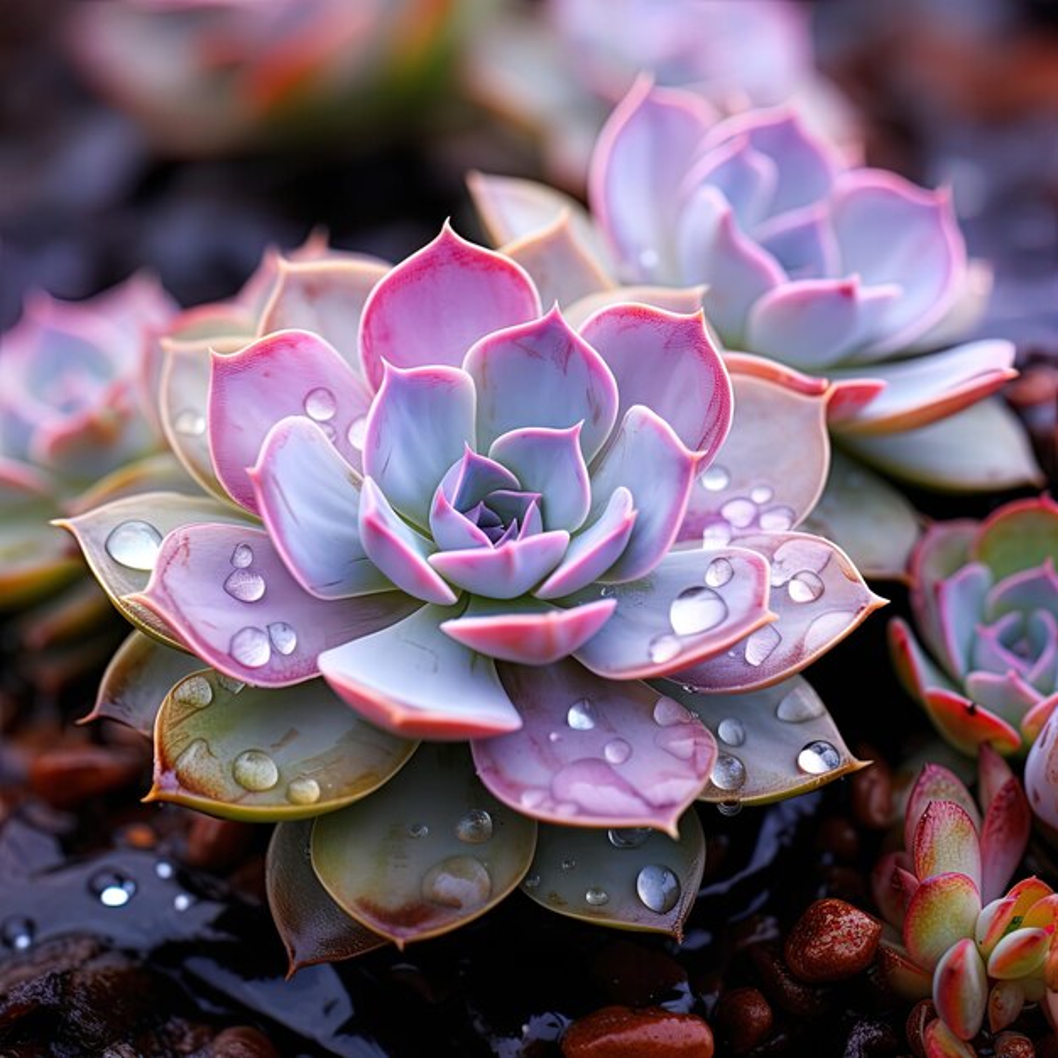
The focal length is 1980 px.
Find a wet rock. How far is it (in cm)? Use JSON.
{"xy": [832, 942], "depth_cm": 24.8}
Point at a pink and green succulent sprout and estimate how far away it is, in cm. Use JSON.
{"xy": [482, 605], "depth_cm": 24.0}
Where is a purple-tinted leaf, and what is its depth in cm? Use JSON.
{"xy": [595, 751], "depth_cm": 23.0}
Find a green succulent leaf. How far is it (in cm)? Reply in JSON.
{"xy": [267, 751], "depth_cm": 23.4}
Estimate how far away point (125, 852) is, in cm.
27.9
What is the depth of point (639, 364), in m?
0.247
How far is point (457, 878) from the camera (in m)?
0.233
